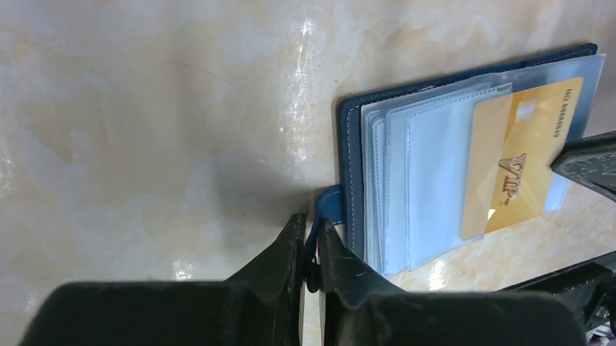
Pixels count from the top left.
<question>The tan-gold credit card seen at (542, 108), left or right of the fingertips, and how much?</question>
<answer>Roughly 11.1 cm right for the tan-gold credit card seen at (542, 108).</answer>
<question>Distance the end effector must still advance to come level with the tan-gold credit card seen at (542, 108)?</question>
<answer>That'd be 4.7 cm.</answer>
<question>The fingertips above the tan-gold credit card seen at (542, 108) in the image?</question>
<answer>No.</answer>
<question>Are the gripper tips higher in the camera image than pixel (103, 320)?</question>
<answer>Yes.</answer>
